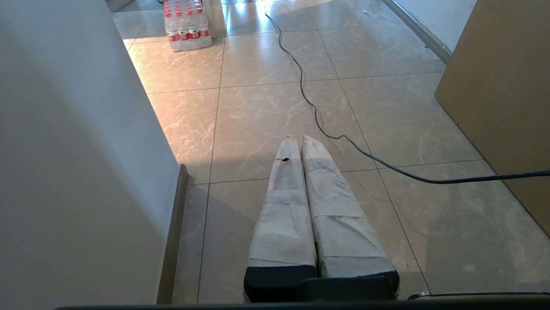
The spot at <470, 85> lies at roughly 41 inches from the camera.
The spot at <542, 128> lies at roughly 31 inches from the camera.
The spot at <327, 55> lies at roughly 63 inches from the camera.
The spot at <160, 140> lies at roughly 32 inches from the camera.
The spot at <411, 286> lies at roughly 29 inches from the camera.
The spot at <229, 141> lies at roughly 45 inches from the camera.
